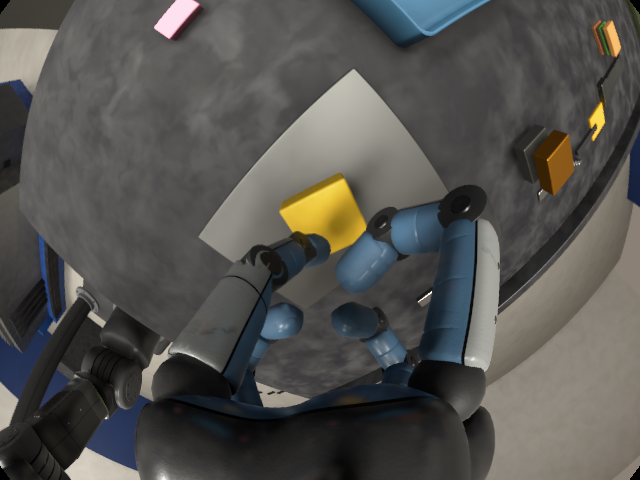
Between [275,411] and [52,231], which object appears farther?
[52,231]

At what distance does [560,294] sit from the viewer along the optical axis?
84.73 inches

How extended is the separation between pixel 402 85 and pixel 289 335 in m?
0.203

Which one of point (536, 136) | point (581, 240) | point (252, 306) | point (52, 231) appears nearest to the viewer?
point (252, 306)

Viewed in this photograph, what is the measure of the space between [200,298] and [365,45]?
0.324m

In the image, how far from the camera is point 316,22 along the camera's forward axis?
0.427ft

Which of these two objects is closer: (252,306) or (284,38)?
(252,306)

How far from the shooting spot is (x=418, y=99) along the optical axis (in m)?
0.168

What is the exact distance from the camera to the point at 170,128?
0.164 m

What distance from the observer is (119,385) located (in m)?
0.272

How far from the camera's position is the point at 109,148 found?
0.160 m

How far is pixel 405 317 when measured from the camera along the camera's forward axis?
1.031 ft

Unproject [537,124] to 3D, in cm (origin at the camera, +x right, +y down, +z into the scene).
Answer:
(26.1, -13.9, 17.2)

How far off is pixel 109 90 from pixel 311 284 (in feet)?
0.935

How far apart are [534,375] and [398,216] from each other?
623.8 cm

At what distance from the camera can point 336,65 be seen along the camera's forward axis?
0.497 feet

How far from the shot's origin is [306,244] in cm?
11.4

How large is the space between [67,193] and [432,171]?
1.351ft

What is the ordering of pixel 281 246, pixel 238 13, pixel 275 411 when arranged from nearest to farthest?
pixel 275 411 → pixel 281 246 → pixel 238 13

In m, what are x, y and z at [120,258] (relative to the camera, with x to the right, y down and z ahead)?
(-0.258, 0.024, 0.229)

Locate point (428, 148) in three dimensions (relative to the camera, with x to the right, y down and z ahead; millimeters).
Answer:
(101, -85, 192)

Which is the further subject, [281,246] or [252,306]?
[281,246]

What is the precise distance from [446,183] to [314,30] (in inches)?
7.36
